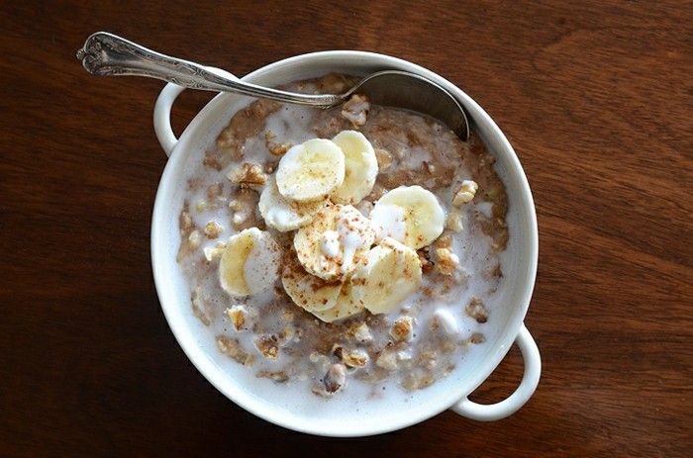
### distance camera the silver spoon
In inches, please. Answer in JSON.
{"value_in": 19}

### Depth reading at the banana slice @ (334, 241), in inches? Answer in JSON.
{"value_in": 19}

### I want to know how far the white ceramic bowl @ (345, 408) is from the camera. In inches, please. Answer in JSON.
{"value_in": 19}

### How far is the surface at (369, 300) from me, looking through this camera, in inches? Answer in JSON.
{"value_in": 19}

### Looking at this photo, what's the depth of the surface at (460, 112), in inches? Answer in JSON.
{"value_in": 19}

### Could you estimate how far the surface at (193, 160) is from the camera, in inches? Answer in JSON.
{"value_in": 20}

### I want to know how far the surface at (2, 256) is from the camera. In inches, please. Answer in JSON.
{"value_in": 21}

